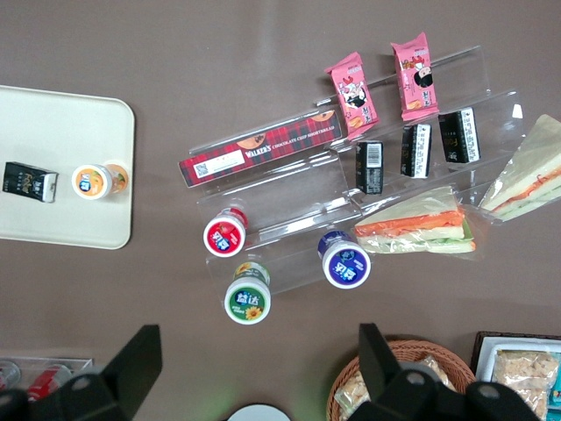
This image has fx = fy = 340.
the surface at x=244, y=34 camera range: 57 centimeters
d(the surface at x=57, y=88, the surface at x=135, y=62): 14 centimeters
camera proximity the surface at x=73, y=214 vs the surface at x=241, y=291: the surface at x=241, y=291
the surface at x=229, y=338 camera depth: 66 centimeters
